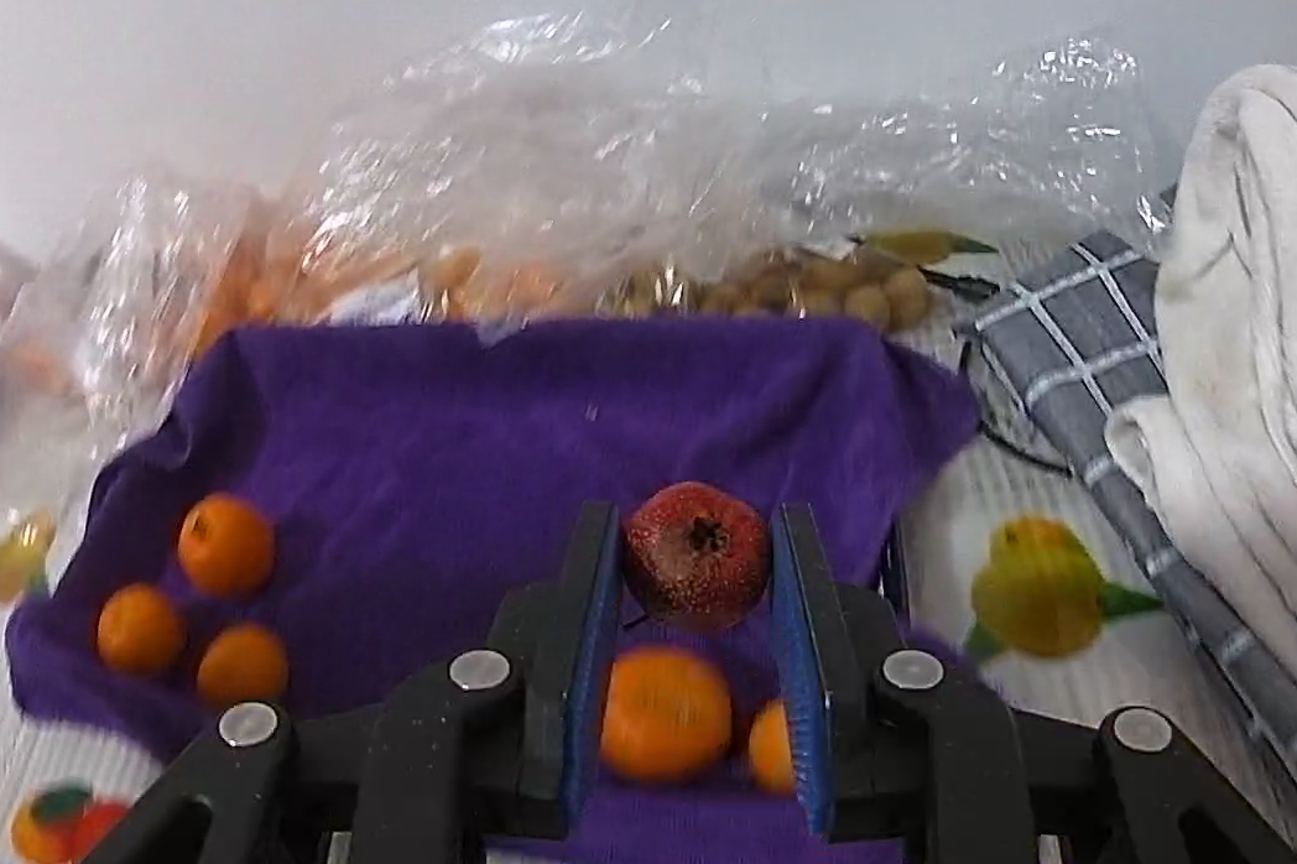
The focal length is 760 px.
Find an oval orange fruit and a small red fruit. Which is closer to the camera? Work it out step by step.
Oval orange fruit: pixel (668, 711), depth ≈ 19.4 cm
Small red fruit: pixel (696, 548), depth ≈ 11.1 cm
Comparison: 11.1 < 19.4
Closer to the camera: small red fruit
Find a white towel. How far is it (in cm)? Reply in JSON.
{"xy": [1295, 475], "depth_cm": 19.1}
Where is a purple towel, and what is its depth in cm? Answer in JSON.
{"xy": [421, 470], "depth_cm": 31.1}
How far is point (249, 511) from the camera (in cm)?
26.3
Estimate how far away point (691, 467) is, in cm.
29.3
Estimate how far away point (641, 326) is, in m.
0.327
